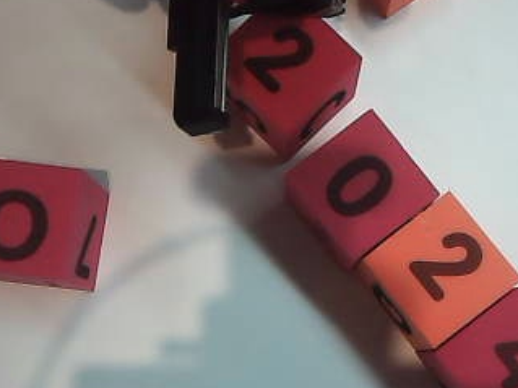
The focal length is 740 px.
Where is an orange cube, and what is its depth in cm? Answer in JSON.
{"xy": [437, 271], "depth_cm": 32.4}
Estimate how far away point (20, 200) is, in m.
0.324
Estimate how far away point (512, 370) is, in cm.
31.9
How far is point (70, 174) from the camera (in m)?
0.326
